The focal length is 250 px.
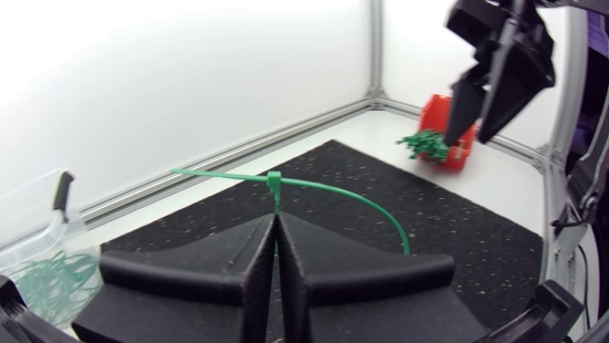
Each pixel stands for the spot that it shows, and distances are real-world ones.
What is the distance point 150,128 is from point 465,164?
2.510 ft

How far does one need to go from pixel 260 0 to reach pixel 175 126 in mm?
364

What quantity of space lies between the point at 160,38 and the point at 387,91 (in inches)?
31.44

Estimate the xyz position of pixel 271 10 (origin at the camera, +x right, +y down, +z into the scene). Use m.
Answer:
(-0.073, -0.398, 0.527)

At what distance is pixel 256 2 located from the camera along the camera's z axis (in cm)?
49.1

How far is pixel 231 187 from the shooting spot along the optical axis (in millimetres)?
496

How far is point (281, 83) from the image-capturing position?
643 mm

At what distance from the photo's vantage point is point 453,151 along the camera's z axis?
49.9 centimetres

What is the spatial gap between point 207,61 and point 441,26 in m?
0.720

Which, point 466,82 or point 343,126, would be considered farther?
point 343,126

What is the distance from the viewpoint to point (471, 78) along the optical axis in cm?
22.2

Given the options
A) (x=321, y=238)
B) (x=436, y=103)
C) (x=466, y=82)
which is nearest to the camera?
(x=321, y=238)

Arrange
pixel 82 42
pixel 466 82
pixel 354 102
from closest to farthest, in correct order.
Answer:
pixel 466 82 → pixel 82 42 → pixel 354 102

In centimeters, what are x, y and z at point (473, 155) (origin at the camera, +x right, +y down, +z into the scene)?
(49.0, -3.5, 60.3)

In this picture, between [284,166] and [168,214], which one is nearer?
[168,214]

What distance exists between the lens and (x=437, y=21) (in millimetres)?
629

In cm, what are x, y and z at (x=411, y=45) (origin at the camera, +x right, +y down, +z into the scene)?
(38.8, -42.4, 74.2)

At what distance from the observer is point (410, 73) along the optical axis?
79.6cm

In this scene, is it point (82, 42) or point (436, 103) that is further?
point (436, 103)

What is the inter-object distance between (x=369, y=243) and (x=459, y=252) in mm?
152

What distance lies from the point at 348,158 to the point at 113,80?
54.2 centimetres

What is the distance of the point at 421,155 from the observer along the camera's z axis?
23.57 inches

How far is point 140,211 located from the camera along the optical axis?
44.1cm
